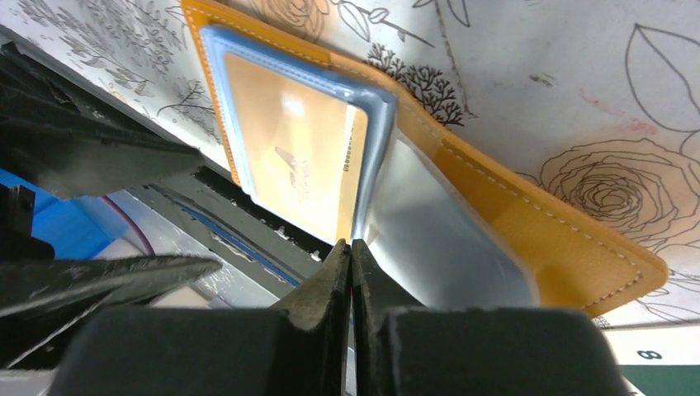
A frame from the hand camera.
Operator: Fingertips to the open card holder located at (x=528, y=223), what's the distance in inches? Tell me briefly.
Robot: My estimate: 3 inches.
